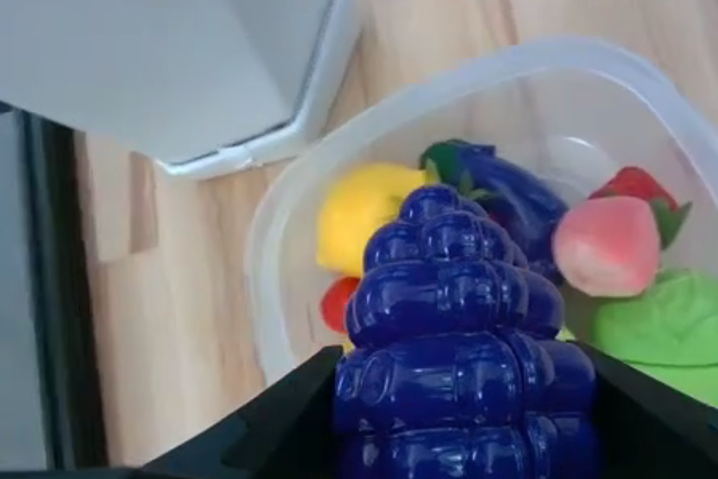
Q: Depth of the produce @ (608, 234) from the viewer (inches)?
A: 5.9 inches
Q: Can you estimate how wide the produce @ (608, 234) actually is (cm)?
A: 3.0 centimetres
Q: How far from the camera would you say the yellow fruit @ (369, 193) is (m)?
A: 0.186 metres
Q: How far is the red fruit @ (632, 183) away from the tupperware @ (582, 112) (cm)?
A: 5.3 centimetres
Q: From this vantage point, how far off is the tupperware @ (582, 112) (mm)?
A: 214 millimetres
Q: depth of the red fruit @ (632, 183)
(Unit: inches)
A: 6.9 inches
